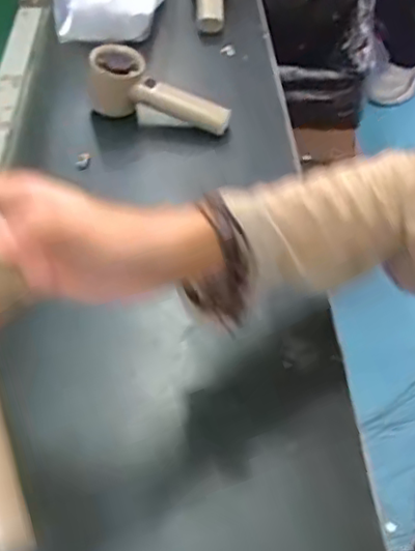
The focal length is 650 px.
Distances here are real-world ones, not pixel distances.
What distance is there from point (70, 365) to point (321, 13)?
1.146 metres

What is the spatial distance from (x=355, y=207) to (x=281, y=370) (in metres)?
0.149

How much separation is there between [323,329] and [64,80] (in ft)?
1.445

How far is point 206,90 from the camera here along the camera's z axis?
100.3cm

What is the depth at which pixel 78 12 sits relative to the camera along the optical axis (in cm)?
81.5

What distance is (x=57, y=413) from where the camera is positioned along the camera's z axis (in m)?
0.469

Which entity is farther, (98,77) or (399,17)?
(399,17)

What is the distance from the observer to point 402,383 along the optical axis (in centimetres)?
44.7

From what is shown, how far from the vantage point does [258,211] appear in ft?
1.329

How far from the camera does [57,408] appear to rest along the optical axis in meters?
0.469

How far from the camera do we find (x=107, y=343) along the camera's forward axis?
0.483 m

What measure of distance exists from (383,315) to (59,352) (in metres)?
0.235

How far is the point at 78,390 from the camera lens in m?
0.475

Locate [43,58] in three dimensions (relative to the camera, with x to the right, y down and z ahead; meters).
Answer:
(-0.198, -0.262, 0.781)

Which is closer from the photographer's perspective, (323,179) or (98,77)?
(323,179)

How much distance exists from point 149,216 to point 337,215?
138mm

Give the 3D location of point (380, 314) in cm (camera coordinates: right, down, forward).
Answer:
(12.7, 2.9, 48.0)

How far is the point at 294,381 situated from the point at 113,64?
39.0 centimetres

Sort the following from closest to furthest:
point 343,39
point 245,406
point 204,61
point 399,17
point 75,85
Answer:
point 245,406 < point 75,85 < point 204,61 < point 343,39 < point 399,17

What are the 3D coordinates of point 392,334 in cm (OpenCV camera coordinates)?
(13.3, 4.2, 46.9)

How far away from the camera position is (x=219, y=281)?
38.3cm

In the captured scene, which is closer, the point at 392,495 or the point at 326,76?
the point at 392,495

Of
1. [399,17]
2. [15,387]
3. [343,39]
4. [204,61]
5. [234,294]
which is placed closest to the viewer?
[234,294]
